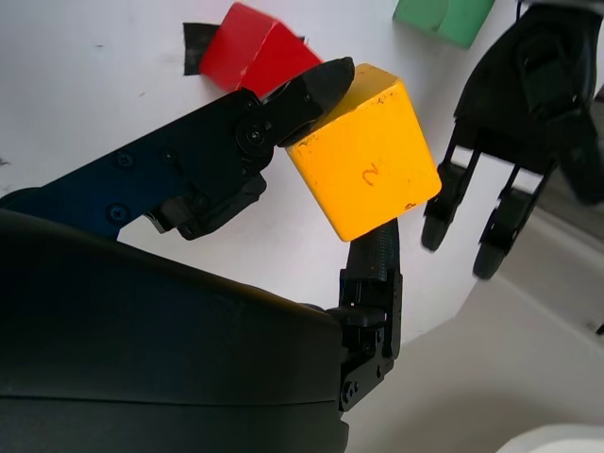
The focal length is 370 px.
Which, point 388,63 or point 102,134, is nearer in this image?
point 102,134

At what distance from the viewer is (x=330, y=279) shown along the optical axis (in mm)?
477

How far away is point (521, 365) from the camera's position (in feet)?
4.012

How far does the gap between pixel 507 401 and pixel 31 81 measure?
129.8 cm

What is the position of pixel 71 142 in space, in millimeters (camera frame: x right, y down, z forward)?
(-139, -49, 214)

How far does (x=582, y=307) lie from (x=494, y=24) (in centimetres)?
170.3

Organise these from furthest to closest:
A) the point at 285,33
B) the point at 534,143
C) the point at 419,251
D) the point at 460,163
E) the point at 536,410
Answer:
the point at 536,410, the point at 419,251, the point at 460,163, the point at 534,143, the point at 285,33

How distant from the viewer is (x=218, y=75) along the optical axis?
213 mm

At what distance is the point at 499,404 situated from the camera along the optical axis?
1.073 metres

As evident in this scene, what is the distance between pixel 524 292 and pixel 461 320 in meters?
0.462

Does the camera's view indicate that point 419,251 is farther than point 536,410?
No

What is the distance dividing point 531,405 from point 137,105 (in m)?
1.322

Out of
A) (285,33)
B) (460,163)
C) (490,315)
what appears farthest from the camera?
(490,315)

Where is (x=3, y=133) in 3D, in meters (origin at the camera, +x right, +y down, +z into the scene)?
(-0.161, -0.049, 0.193)

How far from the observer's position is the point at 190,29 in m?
0.213

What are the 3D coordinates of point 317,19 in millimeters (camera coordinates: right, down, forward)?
(5, -143, 254)

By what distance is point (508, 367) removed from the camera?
119.7 cm

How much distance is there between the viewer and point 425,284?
695 millimetres

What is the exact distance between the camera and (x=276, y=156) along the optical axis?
0.305m

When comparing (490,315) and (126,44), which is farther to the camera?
(490,315)

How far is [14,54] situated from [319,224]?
0.906ft

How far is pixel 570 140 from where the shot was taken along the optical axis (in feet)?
0.734

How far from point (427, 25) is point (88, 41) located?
0.220 metres
